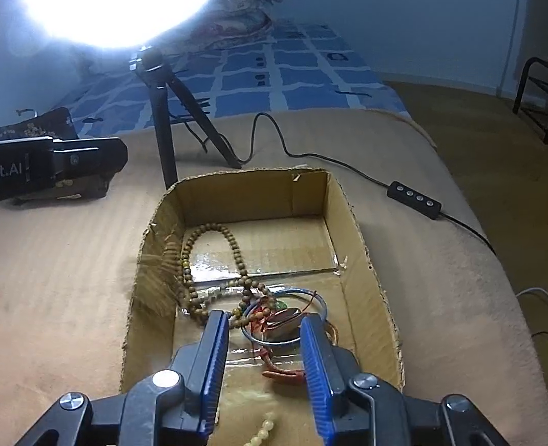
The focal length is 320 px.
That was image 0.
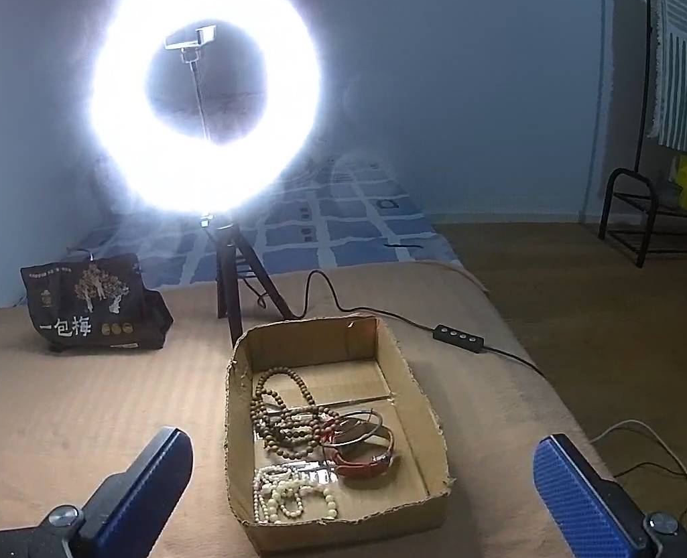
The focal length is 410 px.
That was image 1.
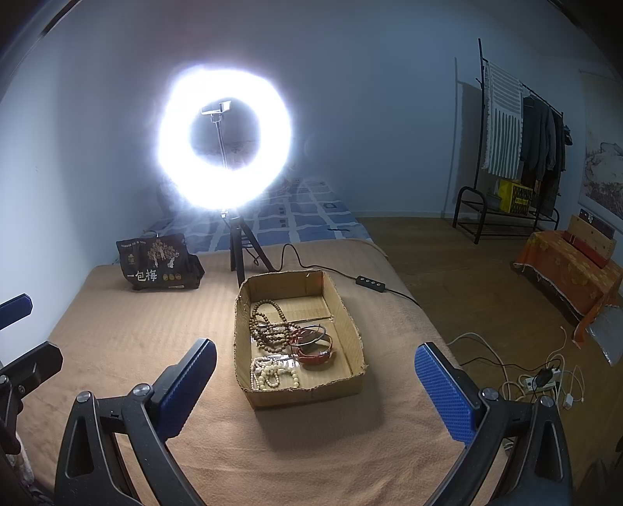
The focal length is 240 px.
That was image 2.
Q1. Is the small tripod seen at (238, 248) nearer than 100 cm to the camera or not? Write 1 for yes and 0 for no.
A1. 1

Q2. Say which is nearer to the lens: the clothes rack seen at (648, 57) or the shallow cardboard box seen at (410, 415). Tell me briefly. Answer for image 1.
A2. That would be the shallow cardboard box.

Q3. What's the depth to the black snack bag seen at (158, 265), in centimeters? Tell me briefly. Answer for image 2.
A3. I'd say 50.8 cm.

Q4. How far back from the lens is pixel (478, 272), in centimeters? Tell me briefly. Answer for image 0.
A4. 28.5 cm, roughly.

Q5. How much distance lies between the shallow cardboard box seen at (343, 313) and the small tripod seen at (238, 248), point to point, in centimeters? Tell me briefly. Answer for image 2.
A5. roughly 26.9 cm

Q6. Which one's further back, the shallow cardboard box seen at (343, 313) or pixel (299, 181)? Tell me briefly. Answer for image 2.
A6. Pixel (299, 181) is more distant.

